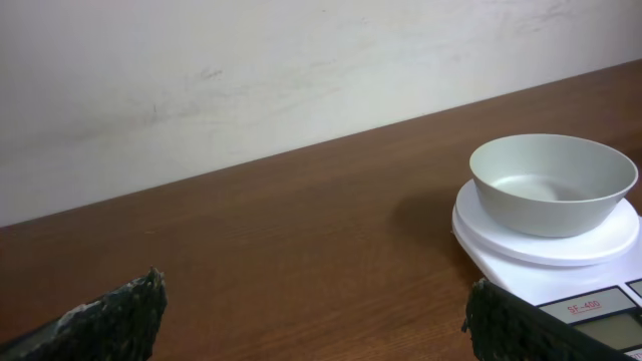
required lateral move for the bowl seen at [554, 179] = Right.
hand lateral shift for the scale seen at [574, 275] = Right: 19.9 cm.
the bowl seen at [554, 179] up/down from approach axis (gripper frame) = Down: 6.9 cm.
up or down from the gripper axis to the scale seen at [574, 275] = Down.
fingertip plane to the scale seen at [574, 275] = 12.4 cm.
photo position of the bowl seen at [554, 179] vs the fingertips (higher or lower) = Higher.
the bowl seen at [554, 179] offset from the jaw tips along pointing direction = 22.0 cm.
